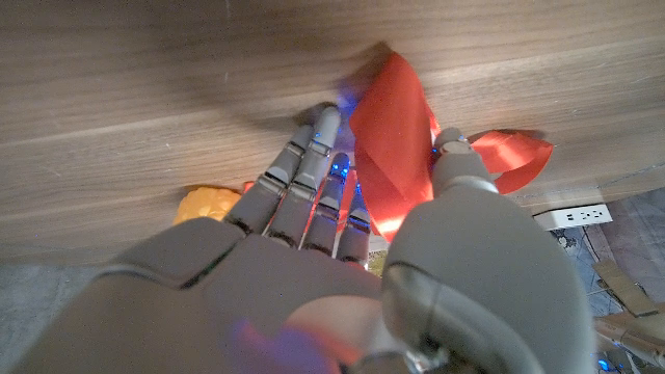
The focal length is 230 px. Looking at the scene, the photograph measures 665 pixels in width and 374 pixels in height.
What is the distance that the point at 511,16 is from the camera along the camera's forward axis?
0.095 metres

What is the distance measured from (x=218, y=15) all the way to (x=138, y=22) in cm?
2.9

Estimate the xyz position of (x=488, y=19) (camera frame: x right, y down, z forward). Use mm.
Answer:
(63, -67, 95)

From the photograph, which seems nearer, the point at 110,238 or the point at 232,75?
the point at 232,75

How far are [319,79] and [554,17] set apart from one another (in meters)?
0.103

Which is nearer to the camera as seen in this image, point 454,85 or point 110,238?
point 454,85

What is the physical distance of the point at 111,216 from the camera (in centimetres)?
23.1

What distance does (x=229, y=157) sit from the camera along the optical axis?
161mm

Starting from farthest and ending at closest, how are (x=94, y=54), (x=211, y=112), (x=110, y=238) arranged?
(x=110, y=238) > (x=211, y=112) > (x=94, y=54)

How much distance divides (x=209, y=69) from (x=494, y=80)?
0.143 metres

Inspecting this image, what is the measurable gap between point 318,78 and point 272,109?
31 mm

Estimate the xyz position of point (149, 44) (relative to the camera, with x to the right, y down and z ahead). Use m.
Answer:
(-0.073, -0.054, 0.090)

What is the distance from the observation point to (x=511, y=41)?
105 millimetres

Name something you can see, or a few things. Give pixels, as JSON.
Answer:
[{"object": "ribbon", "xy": [395, 129]}, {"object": "pineapple", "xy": [203, 204]}]

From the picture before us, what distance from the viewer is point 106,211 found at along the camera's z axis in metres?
0.221

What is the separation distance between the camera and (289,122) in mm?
136

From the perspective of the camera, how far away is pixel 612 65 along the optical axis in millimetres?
124

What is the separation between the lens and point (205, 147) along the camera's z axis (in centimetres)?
14.9
